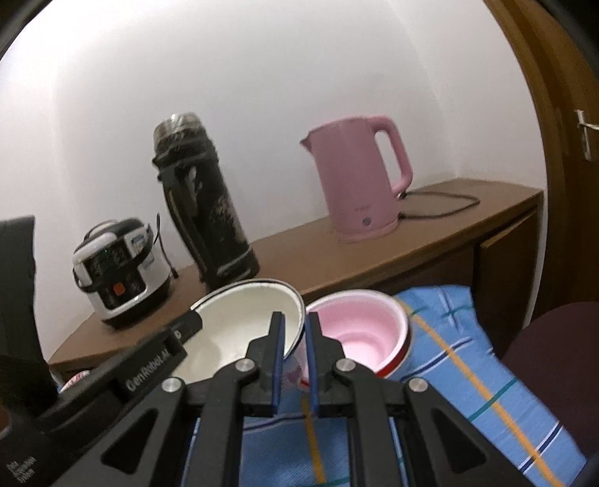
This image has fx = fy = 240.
<question>does the spot at column 109, row 355 sit further than 700 mm away from the lens
Return JSON.</question>
<answer>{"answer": false}</answer>
<question>What is the depth separation between the spot at column 173, row 386 and the spot at column 317, row 249, the farther of the two (millimeters)? Return JSON.</question>
<answer>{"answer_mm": 411}</answer>
<question>What is the distance between the camera and the spot at column 253, row 454 (millimeters)? Return JSON.</question>
<answer>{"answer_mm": 150}</answer>
<question>Checking: how far is the spot at column 329, row 174 from my camera right now (millimeters)? Return JSON.</question>
<answer>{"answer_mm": 435}</answer>
